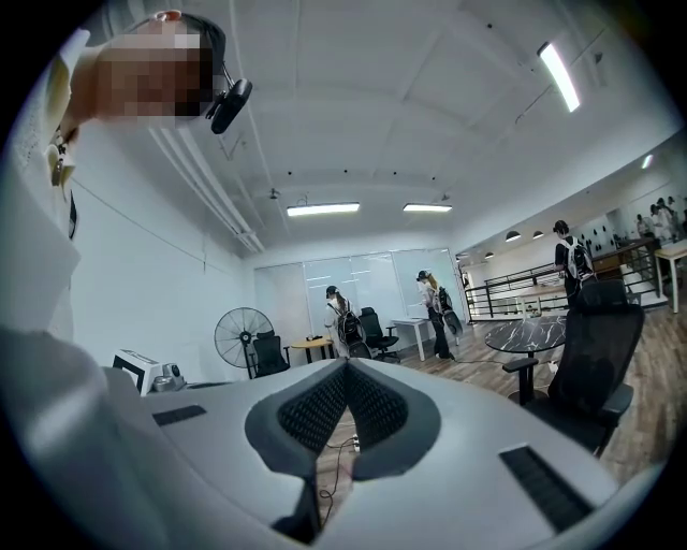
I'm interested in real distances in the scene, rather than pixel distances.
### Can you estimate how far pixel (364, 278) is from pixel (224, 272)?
3.3 m

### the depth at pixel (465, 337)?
3.5 m

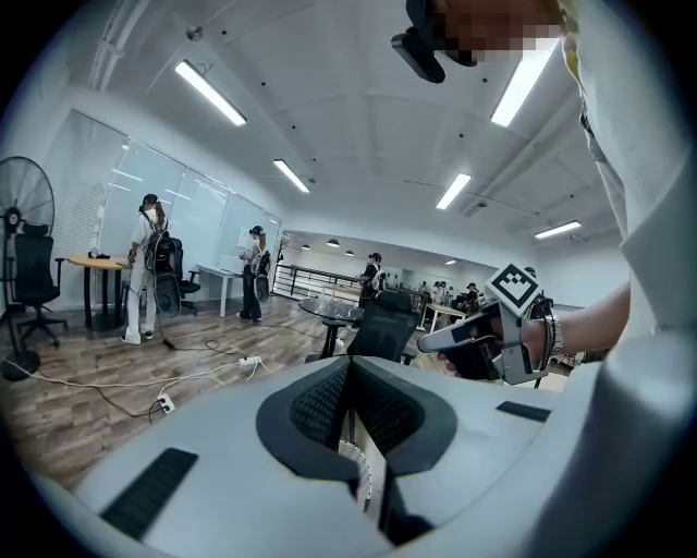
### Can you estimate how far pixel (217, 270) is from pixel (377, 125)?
4.3 m

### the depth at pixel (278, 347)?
2.1 m

